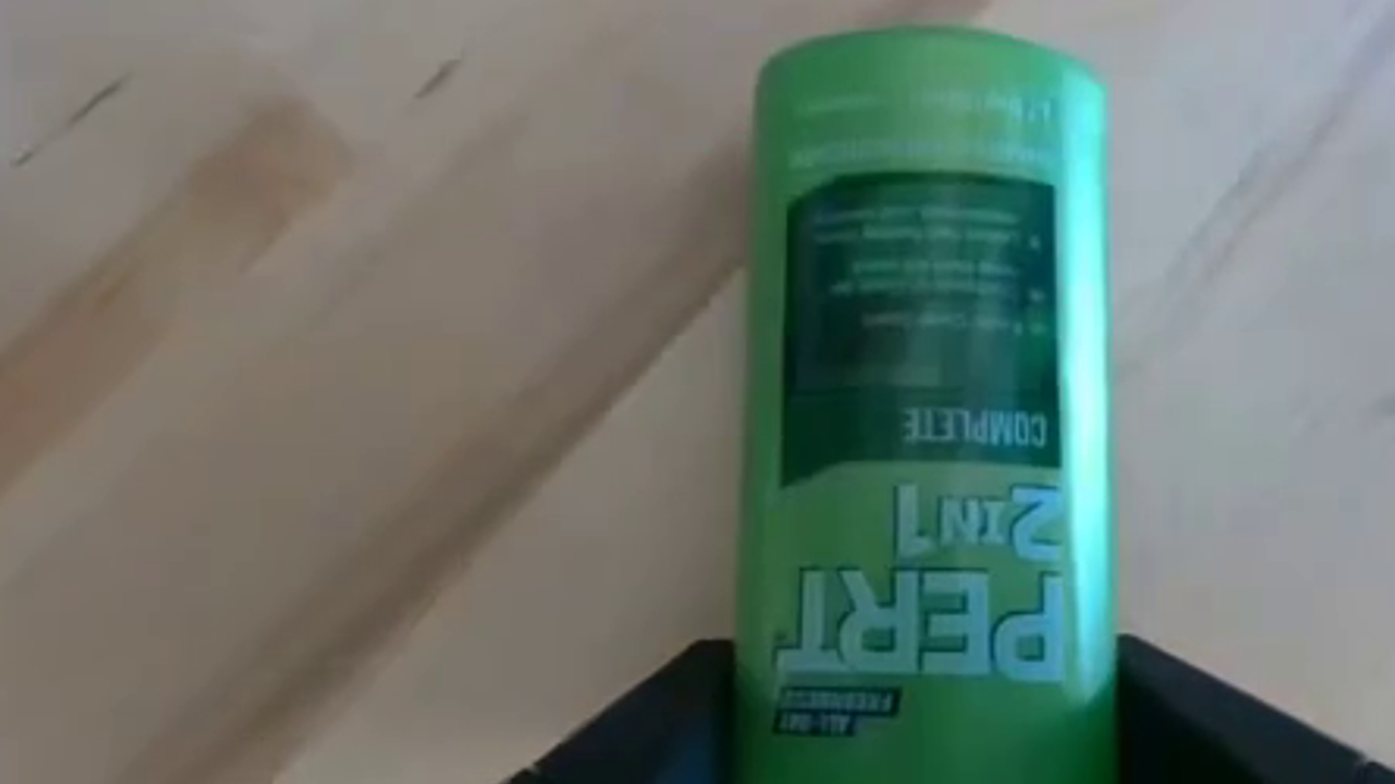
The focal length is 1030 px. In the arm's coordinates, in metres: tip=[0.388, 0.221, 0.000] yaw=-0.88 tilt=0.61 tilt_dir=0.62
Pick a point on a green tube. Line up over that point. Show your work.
Green tube: pixel (926, 471)
Spot straight below the gripper: (932, 675)
Offset right in the image ~ -0.004 m
Offset up in the image ~ 0.015 m
Image right, in the arm's axes = (cos(yaw), sin(yaw)) = (cos(-0.88), sin(-0.88)) = (0.637, -0.771)
Image up, in the arm's axes = (-sin(yaw), cos(yaw)) = (0.771, 0.637)
Move = offset right * image right + offset up * image up = -0.004 * (0.637, -0.771) + 0.015 * (0.771, 0.637) = (0.009, 0.013) m
New position = tip + move = (0.388, 0.221) + (0.009, 0.013) = (0.397, 0.234) m
Distance to move = sqrt(0.009**2 + 0.013**2) = 0.016 m
Lined up already (within 0.02 m)? 0.016 < 0.02, so yes
